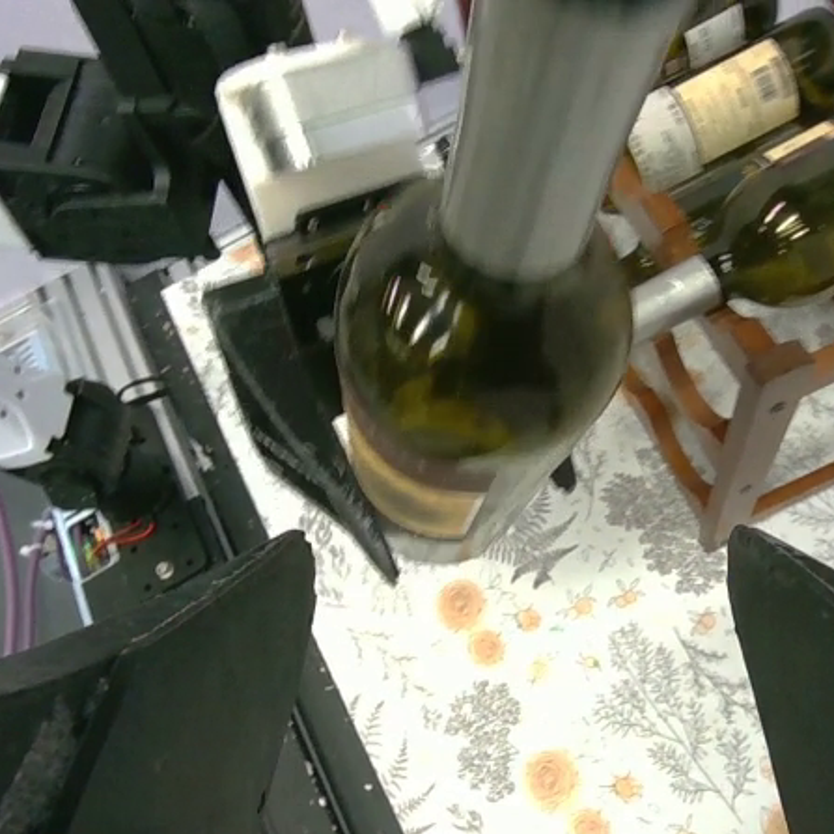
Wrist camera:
Prompt: What sign is the rack at pixel (777, 374)'s horizontal offset from centre if leftward counts as positive, positive or negative?
a) negative
b) positive
Response: a)

Prompt: With the gripper at the image centre, which of its sides is less likely to bump the rack at pixel (777, 374), right or left?
a) left
b) right
Response: a)

